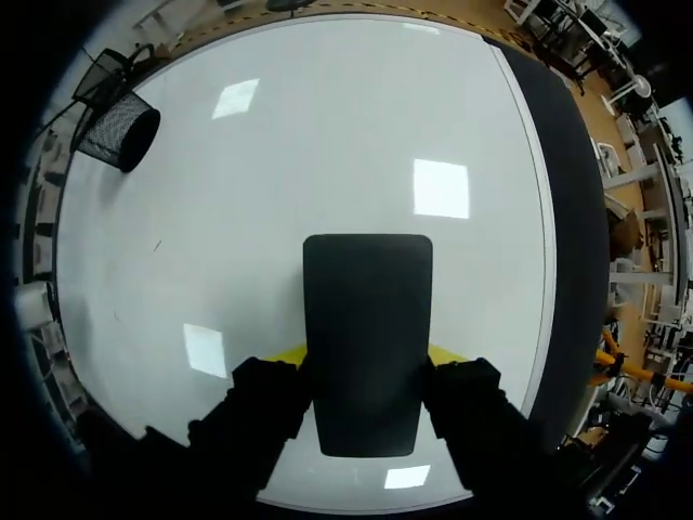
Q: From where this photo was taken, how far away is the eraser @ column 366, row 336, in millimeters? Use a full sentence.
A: The eraser @ column 366, row 336 has a depth from the camera of 83mm.
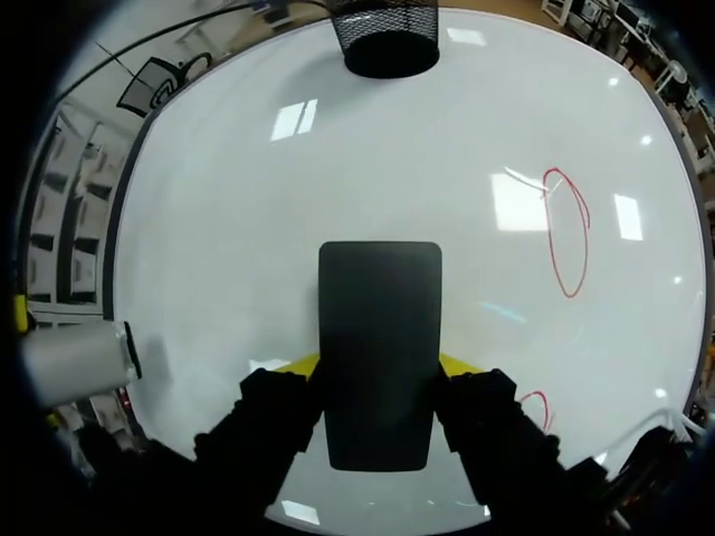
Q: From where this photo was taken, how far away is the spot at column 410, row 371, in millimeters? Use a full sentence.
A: The spot at column 410, row 371 has a depth from the camera of 87mm.
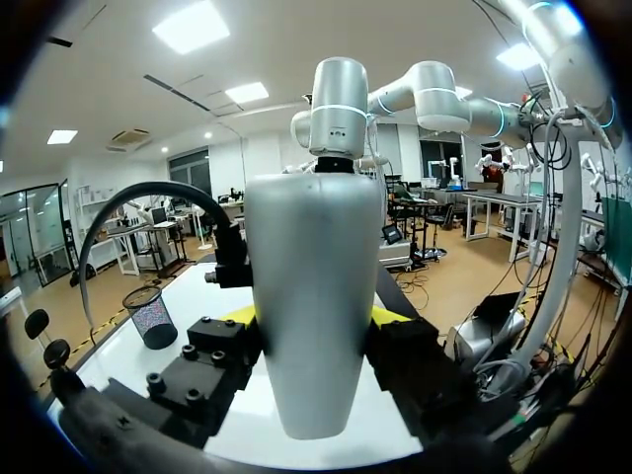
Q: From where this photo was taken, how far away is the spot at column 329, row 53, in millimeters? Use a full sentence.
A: The spot at column 329, row 53 has a depth from the camera of 1890mm.
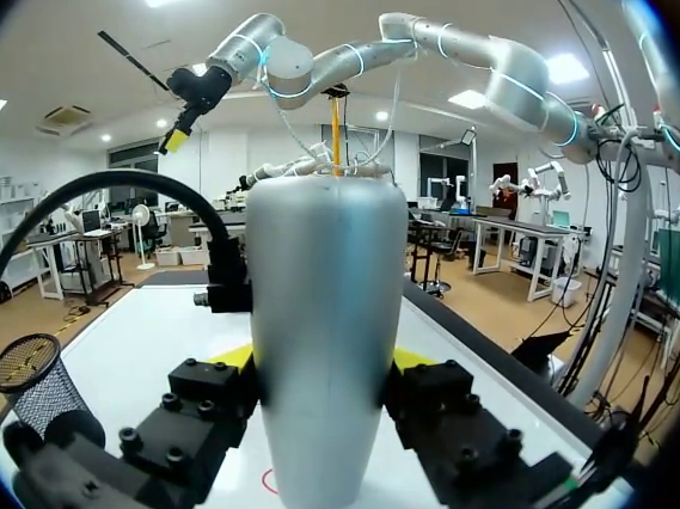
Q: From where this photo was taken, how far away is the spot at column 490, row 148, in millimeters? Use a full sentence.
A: The spot at column 490, row 148 has a depth from the camera of 5275mm.
